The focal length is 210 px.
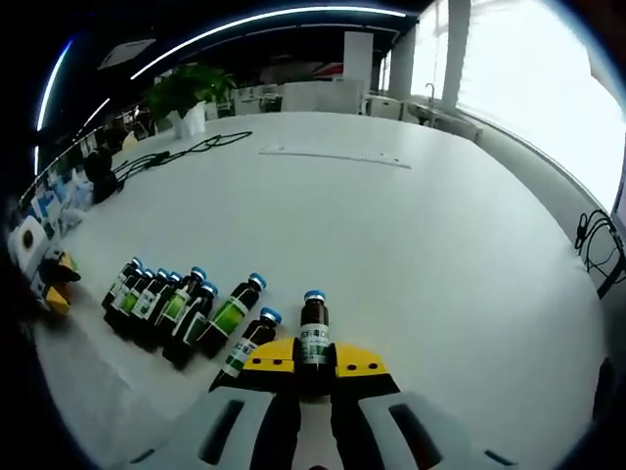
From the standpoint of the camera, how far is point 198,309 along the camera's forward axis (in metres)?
0.122

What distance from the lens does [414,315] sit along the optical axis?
0.137 m

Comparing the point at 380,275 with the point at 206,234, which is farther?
the point at 206,234

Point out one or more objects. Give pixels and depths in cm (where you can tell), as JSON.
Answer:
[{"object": "white table", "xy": [411, 235], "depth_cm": 20.5}, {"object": "potted plant", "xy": [190, 98], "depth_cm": 48.5}, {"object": "black cable", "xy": [190, 148]}, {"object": "clear strip", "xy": [333, 157]}]

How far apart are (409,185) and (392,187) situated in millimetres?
33

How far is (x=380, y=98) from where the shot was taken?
215.6 cm

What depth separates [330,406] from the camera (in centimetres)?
9.2

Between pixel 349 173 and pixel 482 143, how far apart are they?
1444 millimetres

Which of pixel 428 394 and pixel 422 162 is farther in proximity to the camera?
pixel 422 162

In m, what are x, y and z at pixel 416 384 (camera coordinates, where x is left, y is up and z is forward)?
(-0.060, -0.091, 0.099)

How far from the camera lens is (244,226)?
21.1 centimetres

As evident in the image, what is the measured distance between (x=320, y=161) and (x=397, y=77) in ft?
16.151

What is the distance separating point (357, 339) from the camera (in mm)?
126

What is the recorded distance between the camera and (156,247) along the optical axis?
0.608 ft

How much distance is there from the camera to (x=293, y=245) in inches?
7.55

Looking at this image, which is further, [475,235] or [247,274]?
[475,235]

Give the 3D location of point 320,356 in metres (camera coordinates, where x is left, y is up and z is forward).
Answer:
(0.001, -0.059, 0.094)

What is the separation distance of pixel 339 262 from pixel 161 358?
16.9 cm
